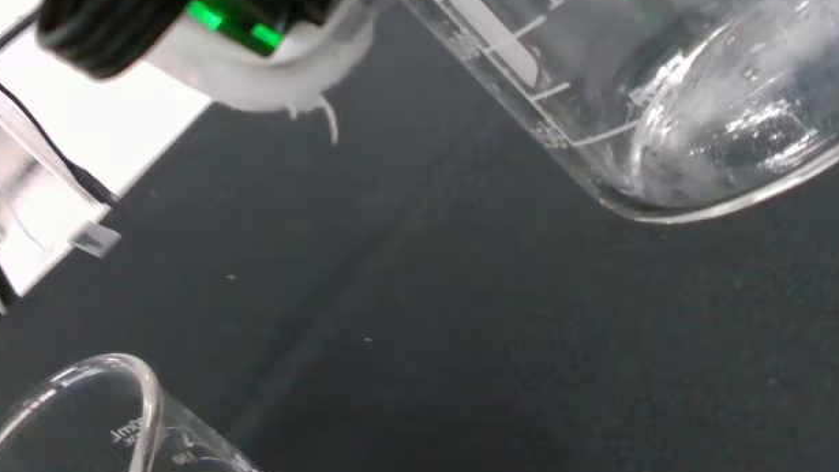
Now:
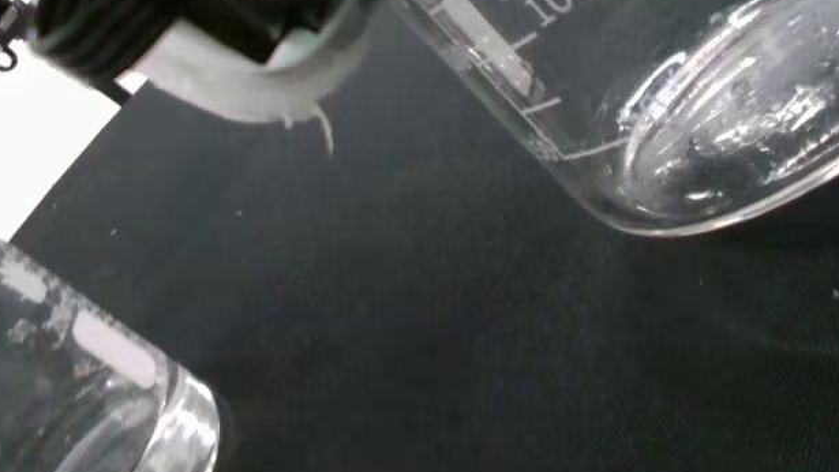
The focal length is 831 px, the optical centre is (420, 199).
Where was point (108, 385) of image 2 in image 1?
out of view
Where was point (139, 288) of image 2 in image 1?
[267, 372]
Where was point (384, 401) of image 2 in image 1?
out of view
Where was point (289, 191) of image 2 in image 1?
[418, 341]
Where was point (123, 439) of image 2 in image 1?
out of view
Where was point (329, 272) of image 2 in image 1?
[462, 469]
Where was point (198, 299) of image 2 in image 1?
[331, 423]
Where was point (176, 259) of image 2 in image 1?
[304, 358]
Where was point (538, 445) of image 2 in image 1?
out of view
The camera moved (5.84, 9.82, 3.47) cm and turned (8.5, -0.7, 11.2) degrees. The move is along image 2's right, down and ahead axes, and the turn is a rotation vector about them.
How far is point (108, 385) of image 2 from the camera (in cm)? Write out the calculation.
In image 1: out of view, so can't triangulate
Estimated depth ≈ 17.0 cm
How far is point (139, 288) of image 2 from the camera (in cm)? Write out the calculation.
In image 1: (267, 372)
Lens distortion: small
With the camera's turn undone = (267, 372) rotated by (-8.5, 0.7, -11.2) degrees = (321, 532)
Shift in y = 532 - 288 = 244 px
Pixels from centre = 532 - 199 = 333 px
Depth = (focal length * move down - pixels from centre * move ahead) / shift = (831 * 9.82 - 333 * 3.47) / 244 = (8160.42 - 1155.51) / 244 = 7004.91 / 244 = 28.7 cm
